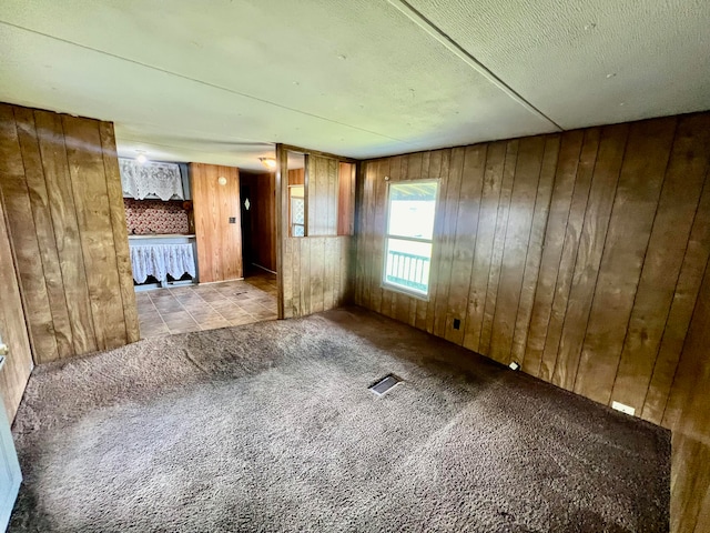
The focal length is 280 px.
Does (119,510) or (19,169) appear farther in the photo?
(19,169)

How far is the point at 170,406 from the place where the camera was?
2.04 metres

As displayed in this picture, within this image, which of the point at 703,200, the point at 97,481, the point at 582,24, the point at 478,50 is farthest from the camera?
the point at 703,200

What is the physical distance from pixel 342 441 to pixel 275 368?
3.55 ft

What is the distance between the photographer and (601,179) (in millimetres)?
2156

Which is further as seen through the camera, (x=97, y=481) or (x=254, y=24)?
(x=97, y=481)

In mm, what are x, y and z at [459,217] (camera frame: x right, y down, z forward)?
(1164, -548, 3072)

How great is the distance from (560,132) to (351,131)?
1791 mm

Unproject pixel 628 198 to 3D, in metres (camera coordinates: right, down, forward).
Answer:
(2.02, -0.50, 2.05)

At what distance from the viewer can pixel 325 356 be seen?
2.87m

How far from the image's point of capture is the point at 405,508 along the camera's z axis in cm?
140

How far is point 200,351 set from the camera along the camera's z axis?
2.86 m

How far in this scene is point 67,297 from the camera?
2.54 meters

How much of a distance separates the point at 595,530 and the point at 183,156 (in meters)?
5.69

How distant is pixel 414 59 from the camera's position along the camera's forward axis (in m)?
1.30

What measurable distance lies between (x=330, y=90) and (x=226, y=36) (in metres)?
0.65

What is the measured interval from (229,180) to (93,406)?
435cm

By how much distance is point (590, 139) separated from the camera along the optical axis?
86.2 inches

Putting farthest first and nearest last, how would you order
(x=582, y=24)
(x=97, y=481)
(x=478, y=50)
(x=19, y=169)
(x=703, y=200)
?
(x=19, y=169)
(x=703, y=200)
(x=97, y=481)
(x=478, y=50)
(x=582, y=24)

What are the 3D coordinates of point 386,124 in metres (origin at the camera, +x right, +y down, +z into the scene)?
(0.27, -1.19, 2.33)

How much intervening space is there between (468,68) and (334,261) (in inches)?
122

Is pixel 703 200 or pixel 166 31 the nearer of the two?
pixel 166 31

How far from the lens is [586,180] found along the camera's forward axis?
2.23m
